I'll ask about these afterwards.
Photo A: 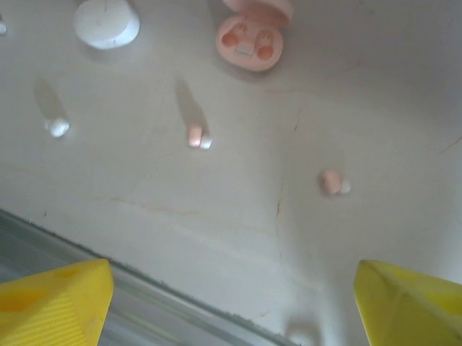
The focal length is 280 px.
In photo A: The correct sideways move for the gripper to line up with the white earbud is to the left.
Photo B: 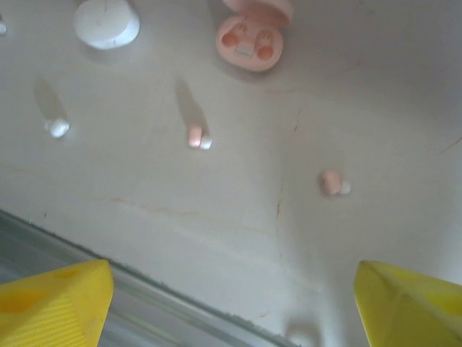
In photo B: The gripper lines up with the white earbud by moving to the left.
